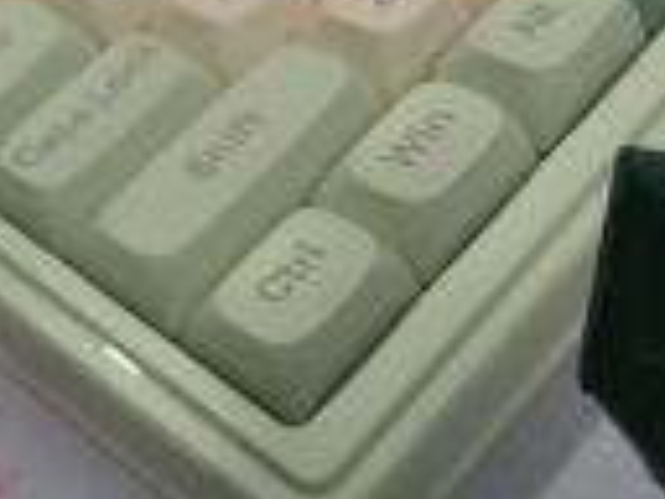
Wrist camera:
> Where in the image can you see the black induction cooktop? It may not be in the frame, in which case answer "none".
none
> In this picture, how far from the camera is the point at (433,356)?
12.8 cm.
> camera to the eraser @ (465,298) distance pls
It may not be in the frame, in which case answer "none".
none
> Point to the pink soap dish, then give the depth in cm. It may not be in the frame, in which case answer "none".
none
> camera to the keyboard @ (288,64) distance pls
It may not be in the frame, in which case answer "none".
14.5 cm.
